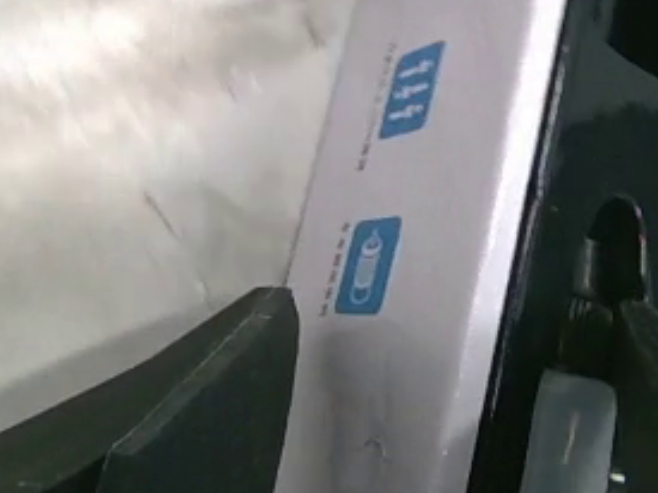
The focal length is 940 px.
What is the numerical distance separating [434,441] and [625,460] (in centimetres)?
2.7

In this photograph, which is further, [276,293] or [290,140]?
[290,140]

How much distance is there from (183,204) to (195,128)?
14 mm

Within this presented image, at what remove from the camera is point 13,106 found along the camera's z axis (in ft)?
0.51

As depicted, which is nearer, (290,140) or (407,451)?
(407,451)

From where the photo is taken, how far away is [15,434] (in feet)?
0.32

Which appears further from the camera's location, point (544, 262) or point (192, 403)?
point (544, 262)

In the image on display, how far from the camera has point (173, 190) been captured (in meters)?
0.17

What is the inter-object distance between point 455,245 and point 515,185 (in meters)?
0.01

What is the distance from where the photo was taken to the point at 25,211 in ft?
0.52

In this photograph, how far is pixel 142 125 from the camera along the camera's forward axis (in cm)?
16.6

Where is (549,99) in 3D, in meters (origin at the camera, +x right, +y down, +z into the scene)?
(0.033, -0.022, 0.136)

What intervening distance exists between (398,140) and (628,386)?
0.06 meters

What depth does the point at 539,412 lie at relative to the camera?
5.43 inches

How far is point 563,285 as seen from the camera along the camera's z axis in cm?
14.2

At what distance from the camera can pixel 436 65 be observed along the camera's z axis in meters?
0.15

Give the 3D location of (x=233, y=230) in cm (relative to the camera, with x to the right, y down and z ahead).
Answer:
(-1.6, -0.3, 17.3)
